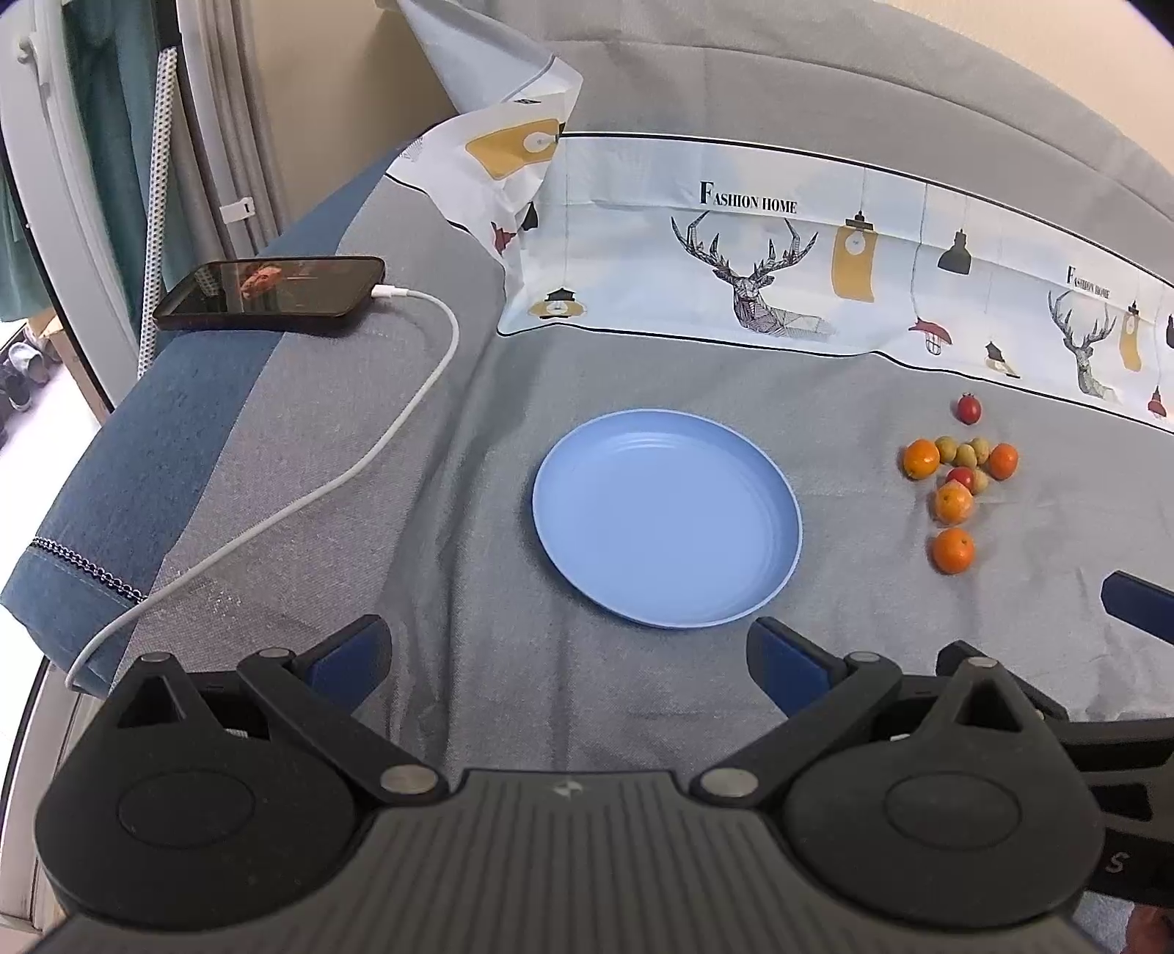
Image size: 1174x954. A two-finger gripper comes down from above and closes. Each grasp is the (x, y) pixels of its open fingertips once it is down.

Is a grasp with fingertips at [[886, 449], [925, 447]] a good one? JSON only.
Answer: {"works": false, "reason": "slips"}

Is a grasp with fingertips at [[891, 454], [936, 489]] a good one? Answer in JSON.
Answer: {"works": false, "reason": "slips"}

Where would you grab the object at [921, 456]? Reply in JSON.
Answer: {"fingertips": [[895, 448], [940, 483]]}

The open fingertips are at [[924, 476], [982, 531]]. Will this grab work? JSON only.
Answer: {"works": true}

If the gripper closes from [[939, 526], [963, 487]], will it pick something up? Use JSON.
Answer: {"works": false, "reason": "blocked"}

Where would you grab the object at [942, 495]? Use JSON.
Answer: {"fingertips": [[928, 483], [975, 527]]}

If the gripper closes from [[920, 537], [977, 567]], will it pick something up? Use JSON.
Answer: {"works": true}

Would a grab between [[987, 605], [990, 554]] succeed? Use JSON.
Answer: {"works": false, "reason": "misses"}

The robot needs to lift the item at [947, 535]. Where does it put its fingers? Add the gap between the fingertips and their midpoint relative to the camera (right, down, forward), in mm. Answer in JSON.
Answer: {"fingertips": [[926, 531], [971, 580]], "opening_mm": 60, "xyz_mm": [315, 56, 377]}

